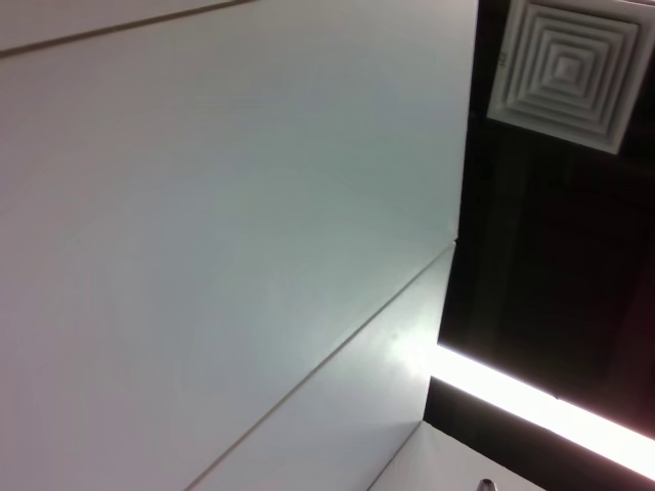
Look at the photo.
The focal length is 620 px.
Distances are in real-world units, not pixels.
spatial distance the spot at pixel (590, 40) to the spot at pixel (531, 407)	1.6 m.
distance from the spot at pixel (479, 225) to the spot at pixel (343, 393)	2.3 m.
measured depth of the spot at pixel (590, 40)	2.2 m.
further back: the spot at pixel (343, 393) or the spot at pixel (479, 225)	The spot at pixel (479, 225).
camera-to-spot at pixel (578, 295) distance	2.9 m.
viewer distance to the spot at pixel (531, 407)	2.9 m.
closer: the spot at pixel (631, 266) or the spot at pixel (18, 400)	The spot at pixel (18, 400).
